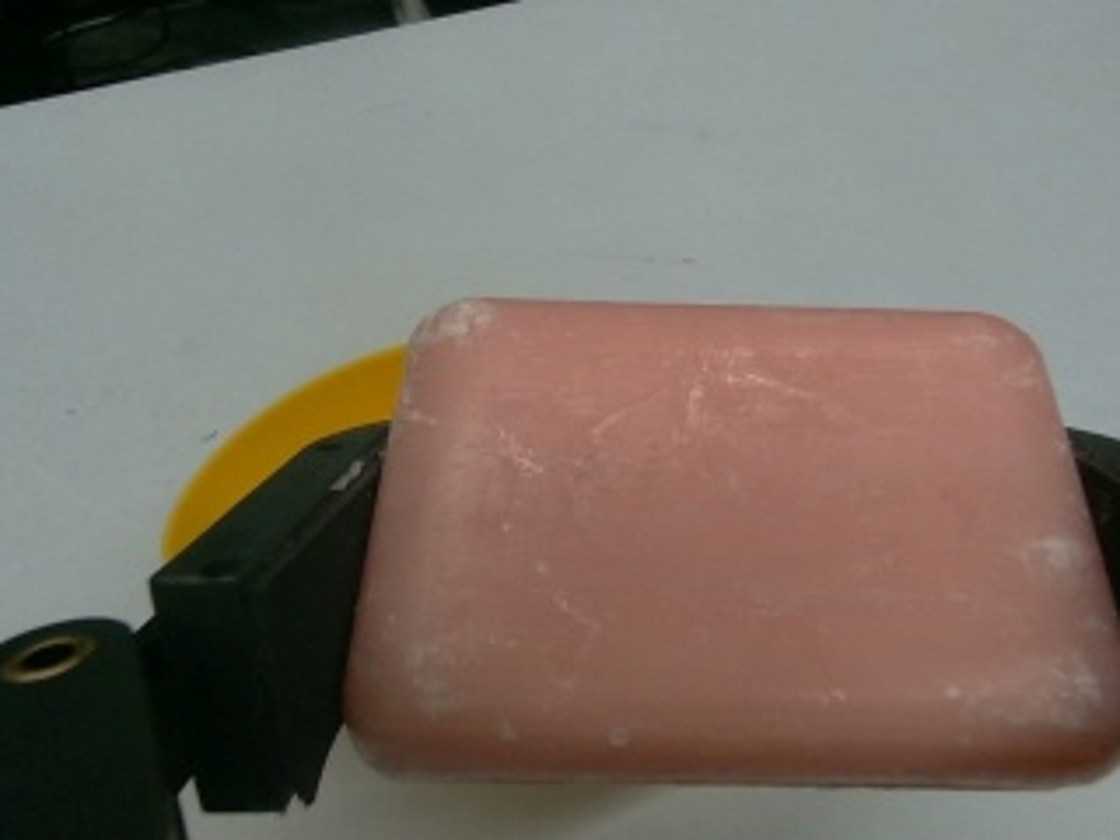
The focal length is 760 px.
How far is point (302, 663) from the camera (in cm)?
6.8
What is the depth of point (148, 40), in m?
1.320
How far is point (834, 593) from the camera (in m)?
0.072
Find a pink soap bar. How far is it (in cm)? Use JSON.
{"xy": [736, 568], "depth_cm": 7.3}
